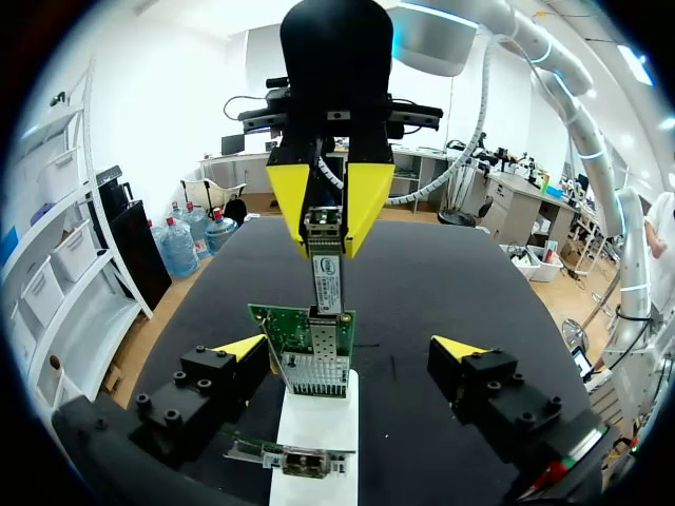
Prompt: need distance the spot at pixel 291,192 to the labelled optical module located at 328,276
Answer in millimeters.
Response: 51 mm.

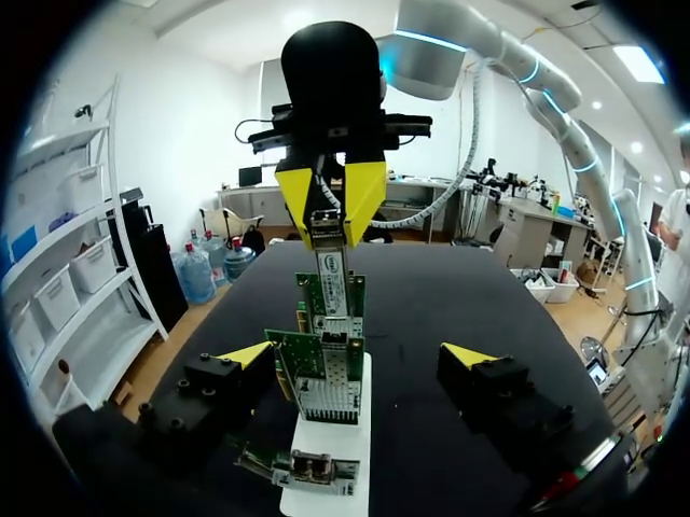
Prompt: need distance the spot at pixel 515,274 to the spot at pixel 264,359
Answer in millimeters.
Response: 2068 mm.

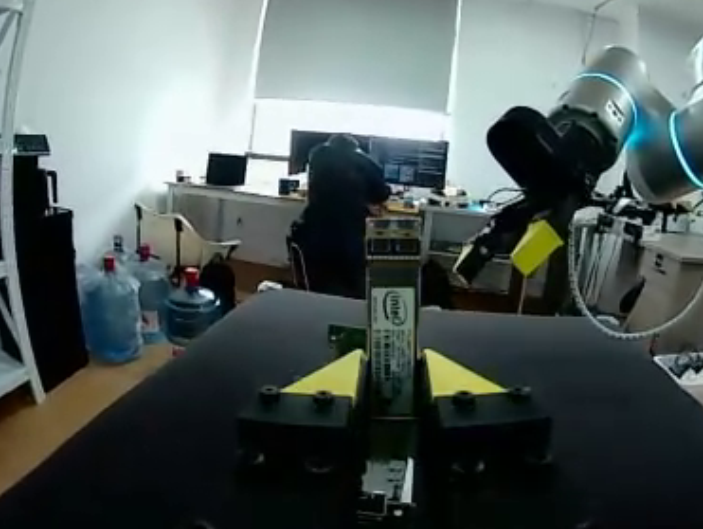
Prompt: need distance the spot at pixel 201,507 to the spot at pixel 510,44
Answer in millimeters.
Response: 3221 mm.

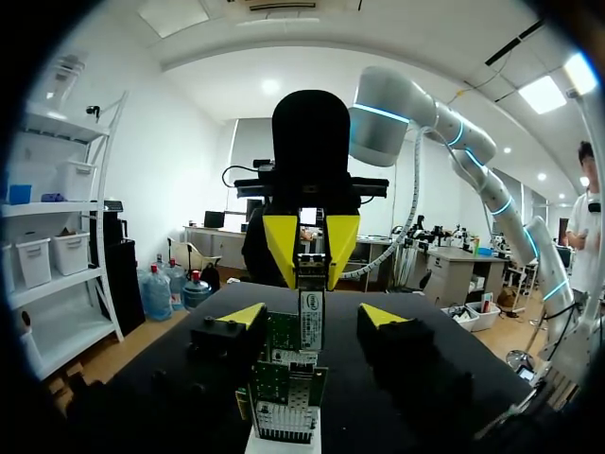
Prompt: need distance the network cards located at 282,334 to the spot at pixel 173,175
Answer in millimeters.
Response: 2597 mm.

